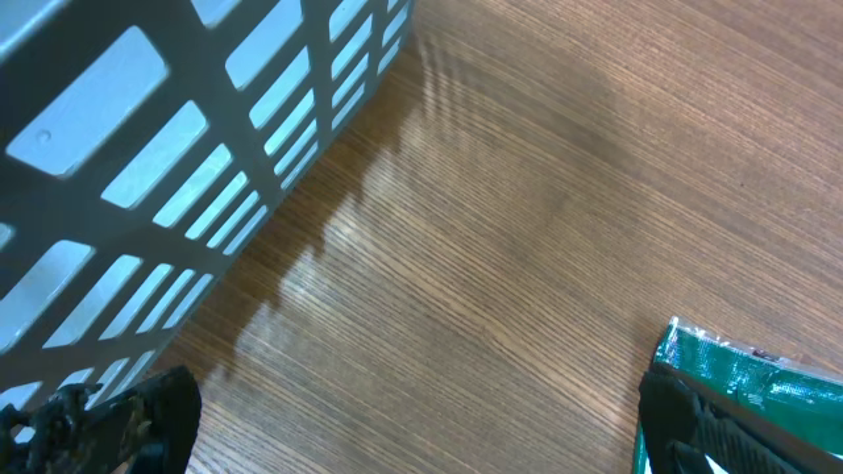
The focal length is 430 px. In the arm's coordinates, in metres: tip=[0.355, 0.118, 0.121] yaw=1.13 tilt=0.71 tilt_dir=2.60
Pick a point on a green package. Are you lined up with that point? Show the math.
Green package: pixel (788, 390)
Where the gripper would land if it went straight down: (398, 365)
Gap right in the image: about 0.217 m
Gap up in the image: about -0.012 m
Image right, in the arm's axes = (cos(yaw), sin(yaw)) = (cos(1.13), sin(1.13)) = (0.427, 0.904)
Image up, in the arm's axes = (-sin(yaw), cos(yaw)) = (-0.904, 0.427)
Move = gap right * image right + gap up * image up = 0.217 * (0.427, 0.904) + (-0.012) * (-0.904, 0.427) = (0.104, 0.191) m
Goal = tip + move = (0.355, 0.118) + (0.104, 0.191) = (0.459, 0.309) m
Length of the move = sqrt(0.104^2 + 0.191^2) = 0.217 m
Lined up (within 0.02 m)? 0.217 >= 0.02, so no
